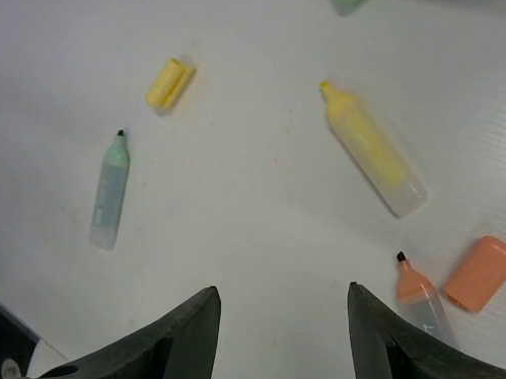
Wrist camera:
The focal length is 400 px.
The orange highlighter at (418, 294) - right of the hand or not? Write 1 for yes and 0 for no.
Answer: 1
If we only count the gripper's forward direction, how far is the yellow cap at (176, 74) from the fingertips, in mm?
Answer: 214 mm.
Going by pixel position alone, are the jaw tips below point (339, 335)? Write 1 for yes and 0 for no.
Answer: 0.
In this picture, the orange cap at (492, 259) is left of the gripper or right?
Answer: Right.
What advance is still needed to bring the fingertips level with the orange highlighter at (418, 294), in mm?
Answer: 47 mm.
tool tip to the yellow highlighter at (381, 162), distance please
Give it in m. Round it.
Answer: 0.13 m.
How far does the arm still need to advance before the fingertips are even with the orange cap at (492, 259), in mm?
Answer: 50 mm.
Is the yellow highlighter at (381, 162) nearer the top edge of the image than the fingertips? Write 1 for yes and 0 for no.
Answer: 1.
